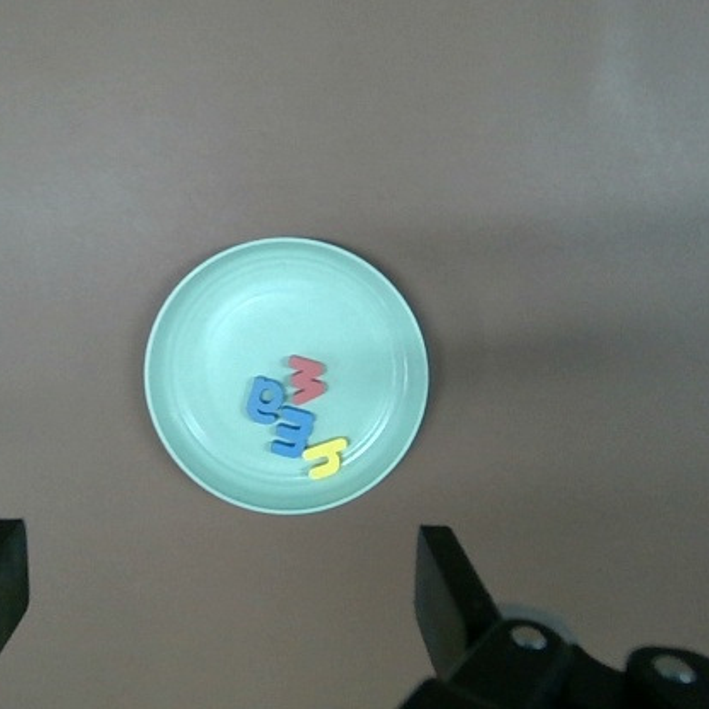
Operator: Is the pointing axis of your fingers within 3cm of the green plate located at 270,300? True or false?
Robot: false
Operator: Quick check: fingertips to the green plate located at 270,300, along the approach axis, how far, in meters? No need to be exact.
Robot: 0.32m
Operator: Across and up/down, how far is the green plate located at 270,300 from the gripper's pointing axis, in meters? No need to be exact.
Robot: right 0.01m / up 0.04m
